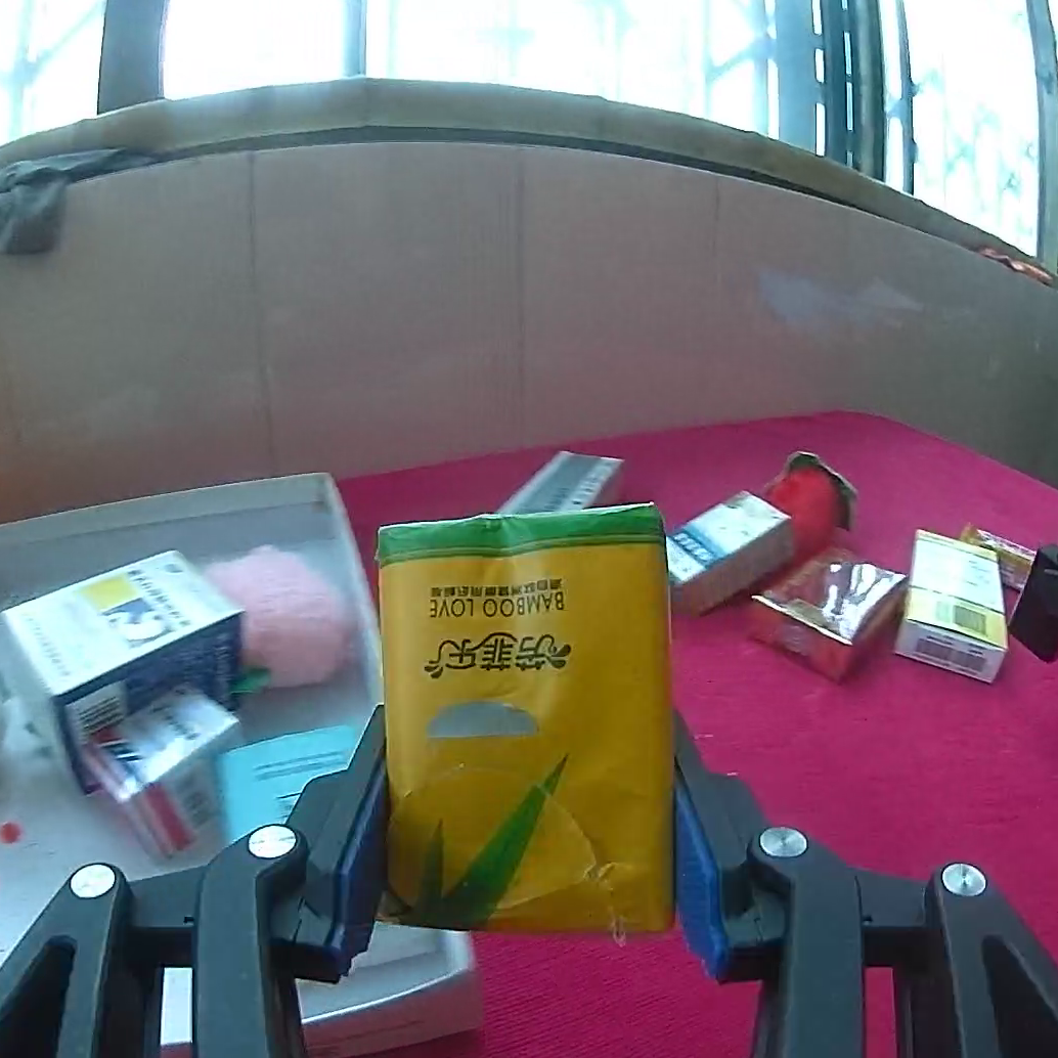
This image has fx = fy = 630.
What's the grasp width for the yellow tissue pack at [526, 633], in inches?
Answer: 1.8 in
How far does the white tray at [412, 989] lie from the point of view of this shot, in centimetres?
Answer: 10.3 cm
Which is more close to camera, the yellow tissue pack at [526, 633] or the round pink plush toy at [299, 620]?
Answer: The yellow tissue pack
